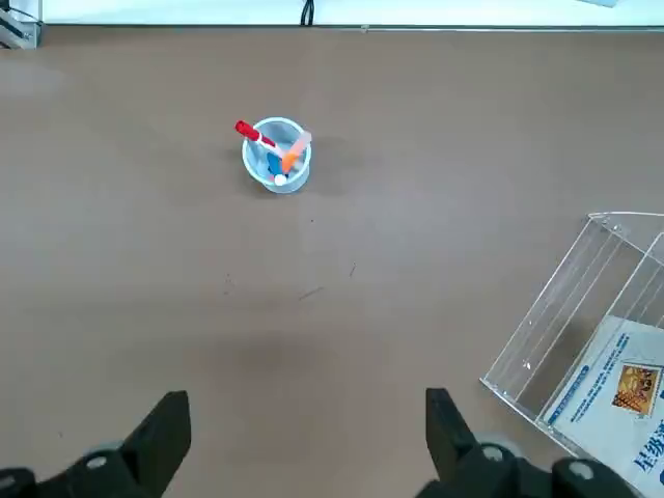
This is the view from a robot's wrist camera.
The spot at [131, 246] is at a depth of 24.7 in.
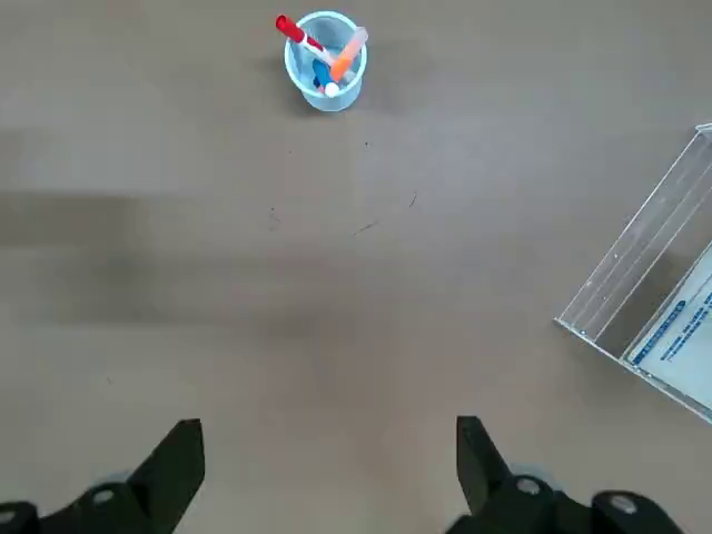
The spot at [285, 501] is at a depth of 26.3 in.
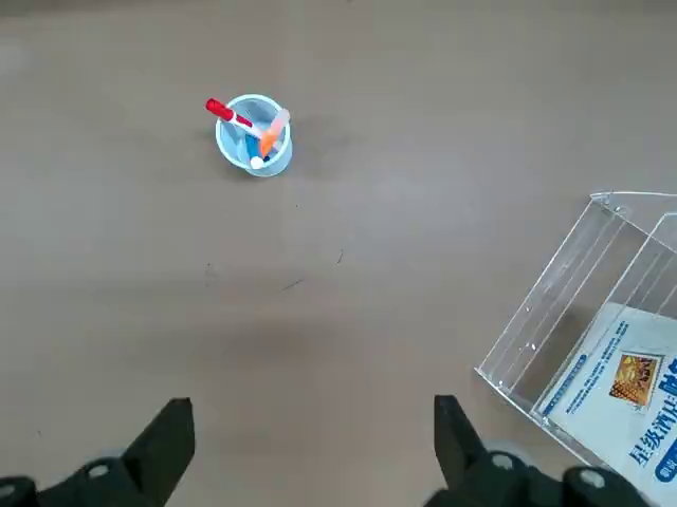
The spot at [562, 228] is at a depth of 23.7 in.
